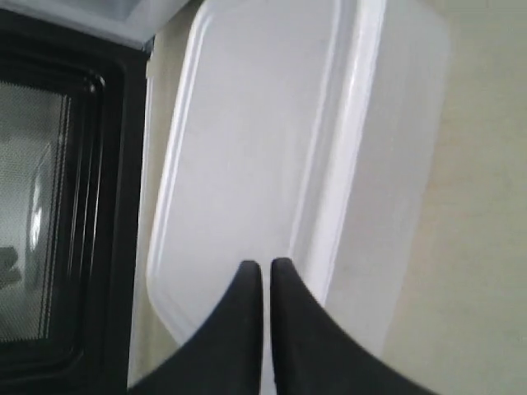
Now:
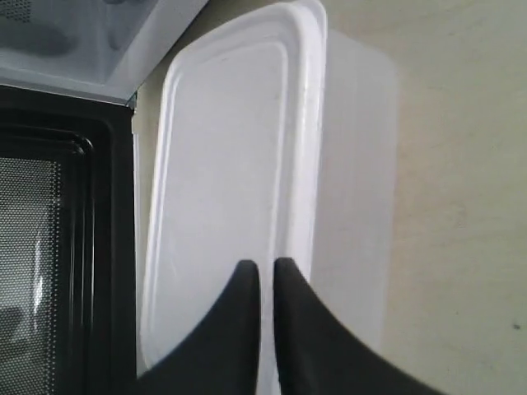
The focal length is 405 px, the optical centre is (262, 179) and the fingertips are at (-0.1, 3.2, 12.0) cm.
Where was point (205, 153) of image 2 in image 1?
[233, 100]
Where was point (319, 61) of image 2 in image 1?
[379, 7]
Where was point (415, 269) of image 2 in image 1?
[444, 237]
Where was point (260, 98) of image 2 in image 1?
[303, 43]
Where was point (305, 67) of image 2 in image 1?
[361, 15]
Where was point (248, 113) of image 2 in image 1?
[287, 60]
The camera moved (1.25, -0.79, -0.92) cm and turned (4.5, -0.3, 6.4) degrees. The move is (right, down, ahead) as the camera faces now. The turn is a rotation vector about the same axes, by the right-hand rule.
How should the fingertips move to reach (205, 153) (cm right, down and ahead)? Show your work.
Same point in image 1: (233, 100)
Lens distortion: small
Without the rotation = (233, 100) rotated by (-4.5, 0.3, -6.4) degrees = (229, 136)
Parallax in x = 229 − 205 = 24 px
Pixels from centre = 229 − 262 = -33 px
Depth = (focal length × move right − pixels from centre × move ahead) / parallax = (405 × 1.25 − (-33) × (-0.92)) / 24 = (506.25 − 30.36) / 24 = 475.89 / 24 = 19.8 cm
Right of the camera = (x − centre x) × depth / focal length = (205 − 262) × 19.8 / 405 = -2.8 cm
Down from the camera = (y − centre y) × depth / focal length = (153 − 179) × 19.8 / 405 = -1.3 cm
From the fingertips = (right, down, depth) − fingertips = (-2.8, -1.3, 19.8) − (-0.1, 3.2, 12.0) = (-2.7, -4.5, 7.8) cm
If I closed now, would that point be between the fingertips? no
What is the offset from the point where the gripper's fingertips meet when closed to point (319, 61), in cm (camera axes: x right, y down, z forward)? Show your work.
Same point in image 1: (379, 7)
Lens distortion: small
Without the rotation = (379, 7) rotated by (-4.5, 0.3, -6.4) degrees = (360, 32)
Parallax in x = 360 − 319 = 41 px
Pixels from centre = 360 − 262 = 98 px
Depth = (focal length × move right − pixels from centre × move ahead) / parallax = (405 × 1.25 − 98 × (-0.92)) / 41 = (506.25 − (-90.16)) / 41 = 596.41 / 41 = 14.5 cm
Right of the camera = (x − centre x) × depth / focal length = (319 − 262) × 14.5 / 405 = 2.0 cm
Down from the camera = (y − centre y) × depth / focal length = (61 − 179) × 14.5 / 405 = -4.2 cm
From the fingertips = (right, down, depth) − fingertips = (2.0, -4.2, 14.5) − (-0.1, 3.2, 12.0) = (2.1, -7.4, 2.5) cm
If I closed now, would that point be between the fingertips? no
